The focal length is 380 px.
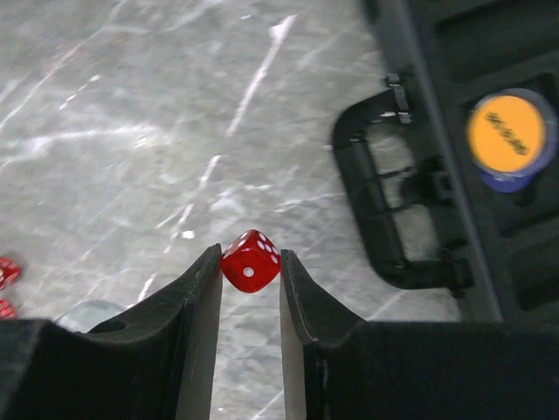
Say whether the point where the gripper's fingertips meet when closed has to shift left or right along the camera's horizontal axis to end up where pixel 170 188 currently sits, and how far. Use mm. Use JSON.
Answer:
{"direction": "left", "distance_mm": 67}

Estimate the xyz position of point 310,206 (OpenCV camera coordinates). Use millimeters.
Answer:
(23, -2, 286)

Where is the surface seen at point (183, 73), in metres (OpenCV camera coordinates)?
(-0.068, -0.097, 0.267)

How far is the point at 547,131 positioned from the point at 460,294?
12.0 cm

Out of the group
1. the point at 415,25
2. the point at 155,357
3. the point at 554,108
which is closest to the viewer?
the point at 155,357

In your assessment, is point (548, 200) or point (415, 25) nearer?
point (415, 25)

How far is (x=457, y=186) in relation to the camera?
243 mm

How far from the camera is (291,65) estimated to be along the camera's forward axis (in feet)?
0.907

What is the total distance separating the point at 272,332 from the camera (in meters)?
0.289

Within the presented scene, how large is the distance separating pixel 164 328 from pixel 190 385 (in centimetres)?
2.0

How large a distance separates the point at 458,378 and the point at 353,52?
286mm

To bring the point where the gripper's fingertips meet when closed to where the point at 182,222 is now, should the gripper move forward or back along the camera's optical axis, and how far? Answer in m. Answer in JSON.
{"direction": "forward", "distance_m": 0.125}

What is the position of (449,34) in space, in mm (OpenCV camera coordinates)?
(112, -116, 253)

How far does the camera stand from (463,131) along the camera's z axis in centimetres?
24.1

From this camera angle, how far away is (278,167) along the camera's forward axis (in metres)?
0.281

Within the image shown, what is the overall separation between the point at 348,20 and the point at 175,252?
213mm

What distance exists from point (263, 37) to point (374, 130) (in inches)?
4.13

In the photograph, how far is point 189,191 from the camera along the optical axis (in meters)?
0.273

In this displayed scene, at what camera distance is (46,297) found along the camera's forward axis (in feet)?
0.871

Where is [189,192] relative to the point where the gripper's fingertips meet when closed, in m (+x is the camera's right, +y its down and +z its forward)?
(-0.054, -0.031, 0.125)

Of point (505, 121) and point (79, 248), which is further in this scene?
point (79, 248)

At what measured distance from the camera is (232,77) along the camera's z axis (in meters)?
0.272

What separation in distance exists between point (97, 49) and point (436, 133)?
9.25 inches

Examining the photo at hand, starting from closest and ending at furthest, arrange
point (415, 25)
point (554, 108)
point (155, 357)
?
point (155, 357) → point (415, 25) → point (554, 108)

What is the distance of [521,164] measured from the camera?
246 millimetres

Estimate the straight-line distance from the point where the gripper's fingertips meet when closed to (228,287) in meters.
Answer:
0.142

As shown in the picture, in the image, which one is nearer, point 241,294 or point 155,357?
point 155,357
